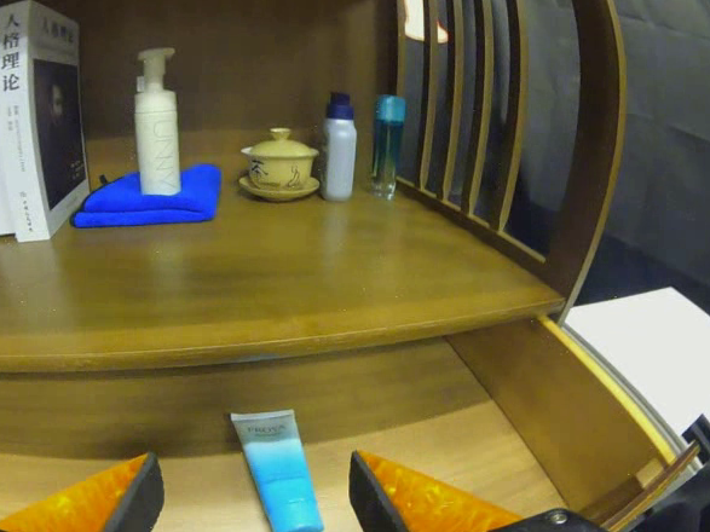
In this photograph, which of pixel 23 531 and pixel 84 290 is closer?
pixel 23 531

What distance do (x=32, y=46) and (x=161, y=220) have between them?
226 millimetres

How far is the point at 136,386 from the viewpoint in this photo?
0.265 metres

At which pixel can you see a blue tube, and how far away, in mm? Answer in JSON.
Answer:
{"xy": [278, 475], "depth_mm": 203}

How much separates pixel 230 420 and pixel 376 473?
178mm

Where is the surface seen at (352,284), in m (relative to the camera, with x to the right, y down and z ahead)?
(-0.001, 0.014, 0.261)

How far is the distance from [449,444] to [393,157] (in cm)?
35.7

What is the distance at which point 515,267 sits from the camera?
1.068 feet

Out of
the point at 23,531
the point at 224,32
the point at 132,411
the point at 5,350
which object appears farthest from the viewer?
the point at 224,32

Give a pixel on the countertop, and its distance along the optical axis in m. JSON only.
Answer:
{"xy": [192, 296], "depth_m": 0.222}

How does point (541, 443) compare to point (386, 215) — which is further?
point (386, 215)

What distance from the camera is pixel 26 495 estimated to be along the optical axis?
14.6 centimetres

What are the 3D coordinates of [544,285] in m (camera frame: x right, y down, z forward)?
(0.159, 0.015, 0.302)

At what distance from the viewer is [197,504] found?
189 mm

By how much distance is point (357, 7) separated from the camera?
42.8 centimetres

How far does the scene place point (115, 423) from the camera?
227 mm

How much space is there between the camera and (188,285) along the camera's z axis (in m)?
0.233

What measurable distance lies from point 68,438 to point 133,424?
0.173 feet

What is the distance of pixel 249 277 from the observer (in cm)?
25.4
